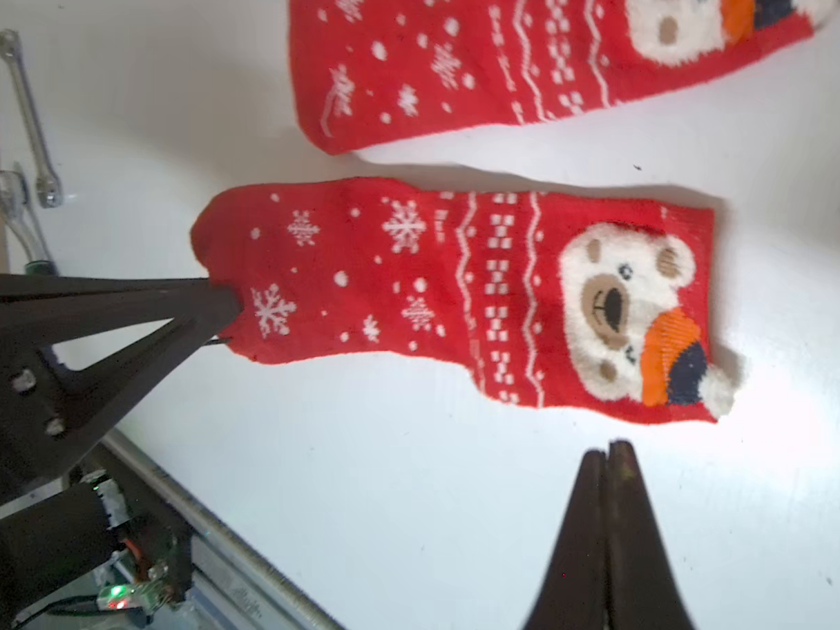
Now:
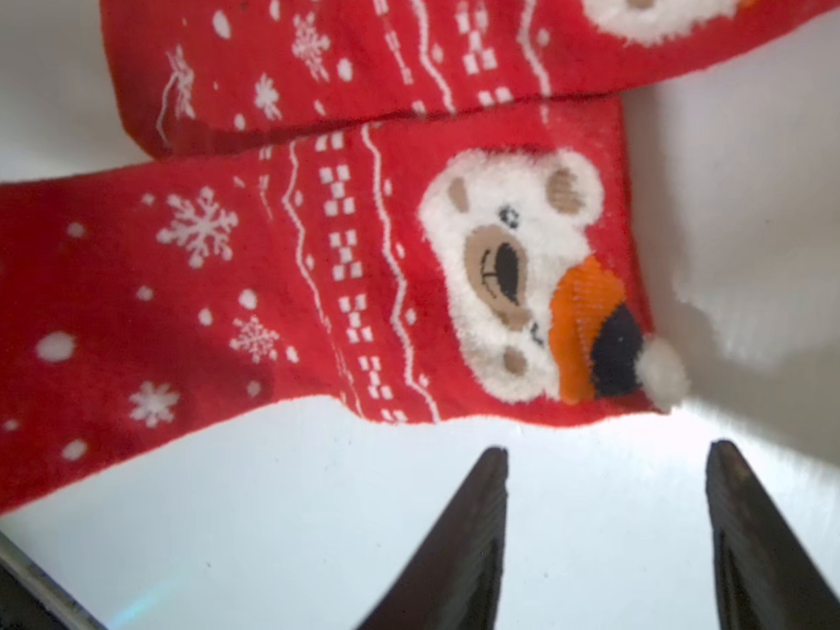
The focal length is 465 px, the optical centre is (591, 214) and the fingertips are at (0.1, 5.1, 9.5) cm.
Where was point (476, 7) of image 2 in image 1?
[562, 41]
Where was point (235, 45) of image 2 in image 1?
[388, 64]
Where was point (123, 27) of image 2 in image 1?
[303, 52]
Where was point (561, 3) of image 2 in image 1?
[617, 40]
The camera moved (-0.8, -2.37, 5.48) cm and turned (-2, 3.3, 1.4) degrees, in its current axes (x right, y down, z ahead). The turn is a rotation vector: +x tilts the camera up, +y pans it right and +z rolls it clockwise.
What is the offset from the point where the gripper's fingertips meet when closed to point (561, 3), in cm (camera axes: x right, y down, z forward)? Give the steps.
Match in image 1: (617, 40)
Lens distortion: small, but non-square pixels can throw off triangulation
Estimated depth ≈ 9.6 cm
Right of the camera ≈ -0.6 cm
Down from the camera ≈ -4.1 cm
From the fingertips = (right, down, depth) - fingertips = (-0.6, -4.1, 9.6) - (0.1, 5.1, 9.5) = (-0.7, -9.2, 0.1) cm
Between the fingers? no
